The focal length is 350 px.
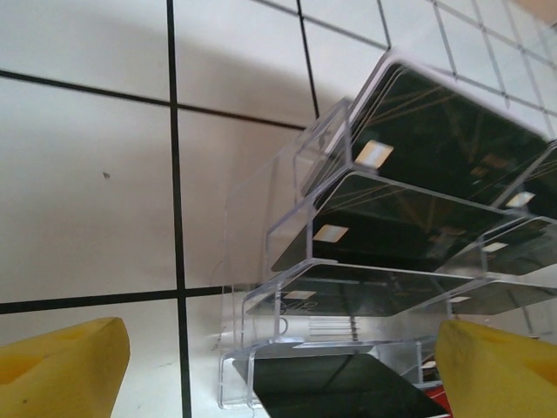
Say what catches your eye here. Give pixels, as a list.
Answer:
- rack (262, 288)

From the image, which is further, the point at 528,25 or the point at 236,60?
the point at 528,25

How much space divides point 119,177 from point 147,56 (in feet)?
0.241

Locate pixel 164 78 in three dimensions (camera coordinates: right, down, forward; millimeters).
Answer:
(-62, -73, 188)

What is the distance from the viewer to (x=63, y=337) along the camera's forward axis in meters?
0.079

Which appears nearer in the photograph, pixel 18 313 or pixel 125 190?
pixel 18 313

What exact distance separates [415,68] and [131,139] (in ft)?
0.434

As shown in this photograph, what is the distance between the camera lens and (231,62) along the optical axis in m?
0.215

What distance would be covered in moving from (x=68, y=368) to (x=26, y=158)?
0.113m

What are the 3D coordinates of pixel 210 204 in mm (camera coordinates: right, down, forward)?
(-35, -4, 181)

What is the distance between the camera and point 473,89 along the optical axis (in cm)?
37.7

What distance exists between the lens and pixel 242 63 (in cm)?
22.0

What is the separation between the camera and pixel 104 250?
149 mm

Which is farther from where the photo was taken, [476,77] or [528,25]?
[528,25]

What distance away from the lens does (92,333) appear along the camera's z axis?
81 mm

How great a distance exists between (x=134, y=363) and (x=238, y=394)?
0.050 m

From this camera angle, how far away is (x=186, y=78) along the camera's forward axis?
0.196 metres

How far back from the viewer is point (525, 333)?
11.46 inches
